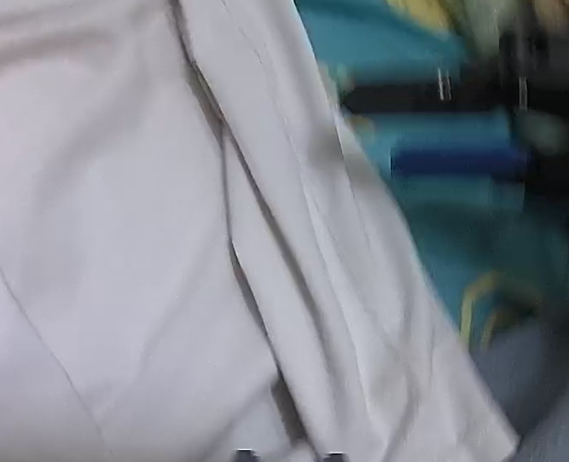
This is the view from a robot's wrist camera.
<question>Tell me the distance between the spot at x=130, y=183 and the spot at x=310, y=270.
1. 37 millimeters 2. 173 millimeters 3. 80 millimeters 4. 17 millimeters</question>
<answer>3</answer>
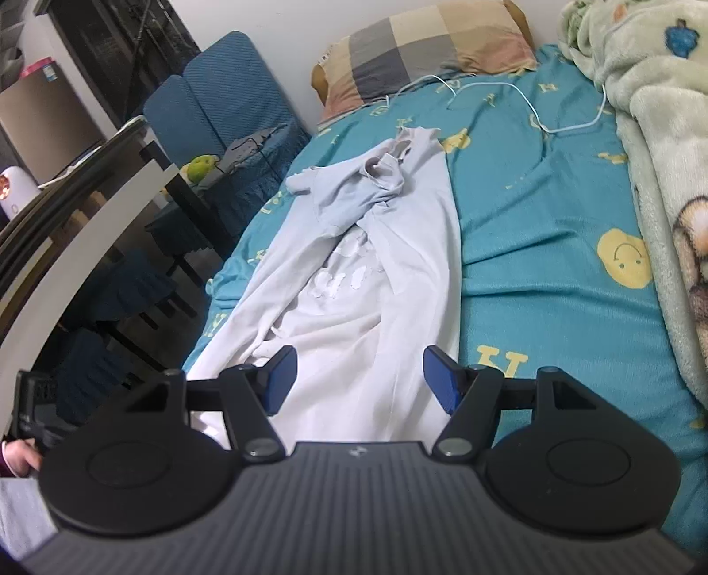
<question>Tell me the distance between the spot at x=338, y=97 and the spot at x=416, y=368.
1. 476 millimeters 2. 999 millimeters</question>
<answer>2</answer>
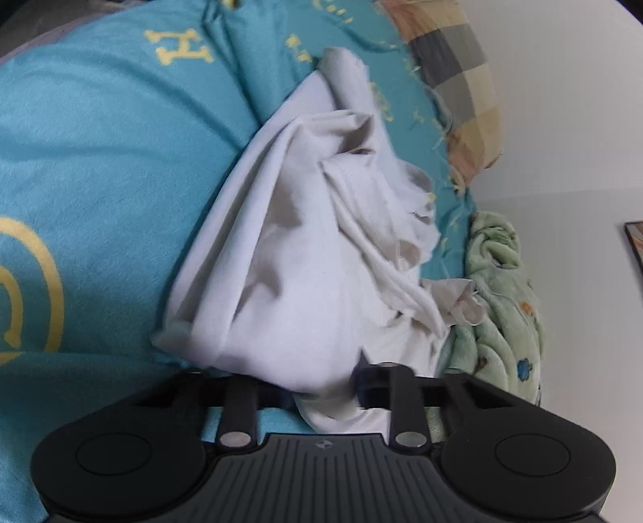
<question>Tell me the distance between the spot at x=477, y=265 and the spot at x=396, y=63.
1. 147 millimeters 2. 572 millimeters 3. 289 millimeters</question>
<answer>2</answer>
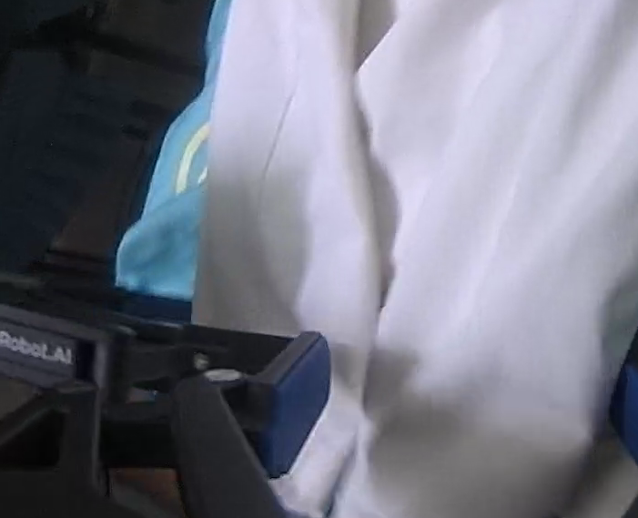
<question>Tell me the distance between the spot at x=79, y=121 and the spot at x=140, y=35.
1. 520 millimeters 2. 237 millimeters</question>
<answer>2</answer>
